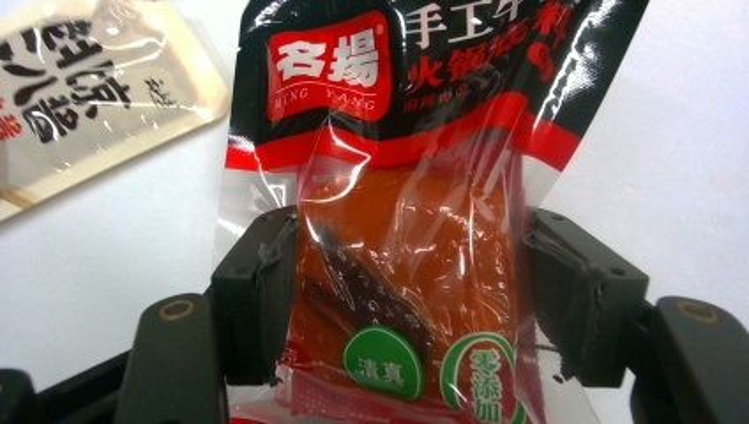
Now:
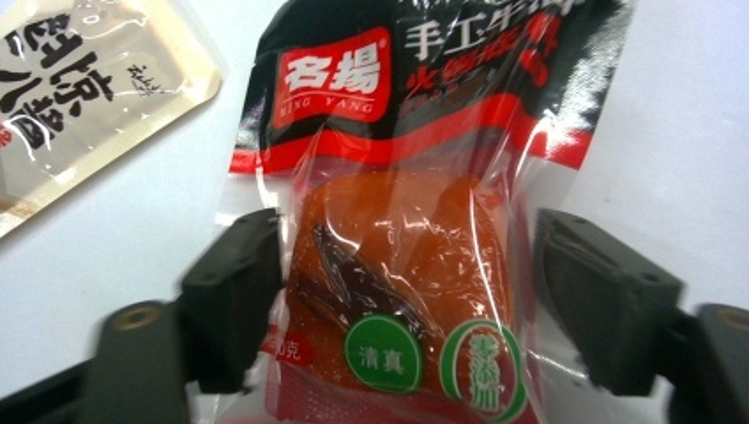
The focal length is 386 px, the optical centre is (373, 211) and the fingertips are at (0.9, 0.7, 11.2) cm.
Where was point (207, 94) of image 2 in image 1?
[217, 114]
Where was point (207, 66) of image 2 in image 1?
[220, 89]
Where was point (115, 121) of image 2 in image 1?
[128, 127]
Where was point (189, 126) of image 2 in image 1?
[196, 140]
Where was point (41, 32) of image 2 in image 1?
[60, 35]
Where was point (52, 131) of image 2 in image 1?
[64, 129]
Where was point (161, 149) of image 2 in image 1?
[167, 157]
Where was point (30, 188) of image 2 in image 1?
[33, 179]
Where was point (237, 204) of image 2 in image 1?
[238, 202]
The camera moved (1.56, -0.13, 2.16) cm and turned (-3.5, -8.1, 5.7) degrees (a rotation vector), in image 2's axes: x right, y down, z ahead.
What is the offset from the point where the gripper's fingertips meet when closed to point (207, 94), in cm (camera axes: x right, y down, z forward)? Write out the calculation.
Same point in image 1: (217, 114)
Lens distortion: small
Without the rotation = (217, 114) rotated by (3.5, 8.1, -5.7) degrees = (266, 107)
Parallax in x = 266 - 207 = 59 px
Pixels from centre = 266 - 373 = -107 px
Depth = (focal length · move right - pixels from centre · move ahead) / parallax = (386 · 1.56 - (-107) · 2.16) / 59 = (602.16 - (-231.12)) / 59 = 833.28 / 59 = 14.1 cm
Right of the camera = (x - centre x) · depth / focal length = (207 - 373) · 14.1 / 386 = -6.1 cm
Down from the camera = (y - centre y) · depth / focal length = (94 - 211) · 14.1 / 386 = -4.3 cm
From the fingertips = (right, down, depth) - fingertips = (-6.1, -4.3, 14.1) - (0.9, 0.7, 11.2) = (-7.0, -5.0, 2.9) cm
If I closed now, would that point be between the fingertips? no
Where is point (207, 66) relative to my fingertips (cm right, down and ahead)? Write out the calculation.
Same point in image 1: (220, 89)
Lens distortion: small
Without the rotation = (220, 89) rotated by (3.5, 8.1, -5.7) degrees = (266, 82)
Parallax in x = 266 - 207 = 59 px
Pixels from centre = 266 - 373 = -107 px
Depth = (focal length · move right - pixels from centre · move ahead) / parallax = (386 · 1.56 - (-107) · 2.16) / 59 = (602.16 - (-231.12)) / 59 = 833.28 / 59 = 14.1 cm
Right of the camera = (x - centre x) · depth / focal length = (207 - 373) · 14.1 / 386 = -6.1 cm
Down from the camera = (y - centre y) · depth / focal length = (66 - 211) · 14.1 / 386 = -5.3 cm
From the fingertips = (right, down, depth) - fingertips = (-6.1, -5.3, 14.1) - (0.9, 0.7, 11.2) = (-7.0, -6.0, 2.9) cm
If I closed now, would that point be between the fingertips? no
